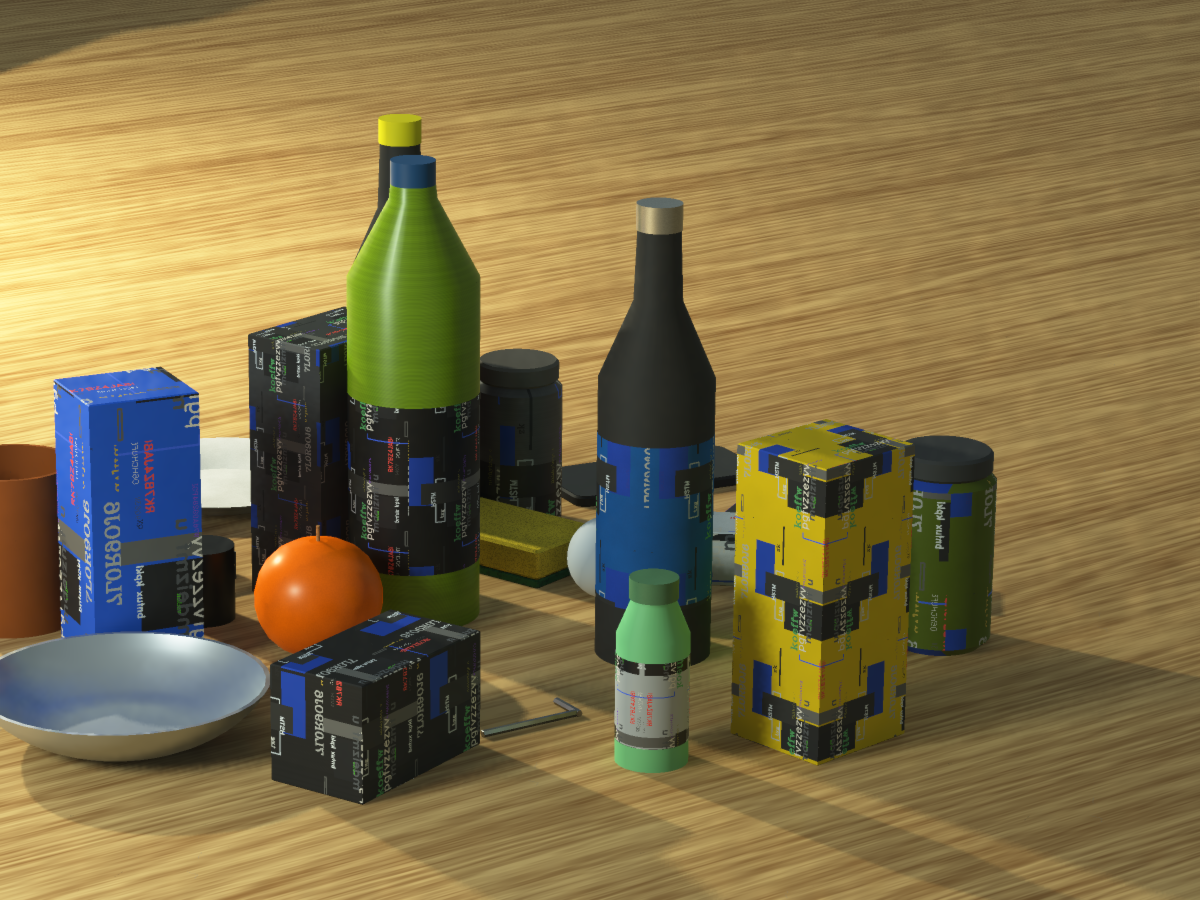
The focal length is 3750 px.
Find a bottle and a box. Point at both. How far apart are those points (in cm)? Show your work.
Bottle: pixel (652, 676), depth ≈ 223.8 cm
Box: pixel (375, 706), depth ≈ 219.6 cm
Gap in the image plane ≈ 16.3 cm
Depth gap = 223.8 − 219.6 = 4.2 cm
Total distance = √(gap in the image plane² + depth gap²) = √(16.3² + 4.2²) = 16.8 cm
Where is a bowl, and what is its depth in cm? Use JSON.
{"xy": [127, 693], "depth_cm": 235.6}
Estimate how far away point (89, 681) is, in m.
2.358
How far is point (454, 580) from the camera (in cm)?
248.9
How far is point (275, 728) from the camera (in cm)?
222.6
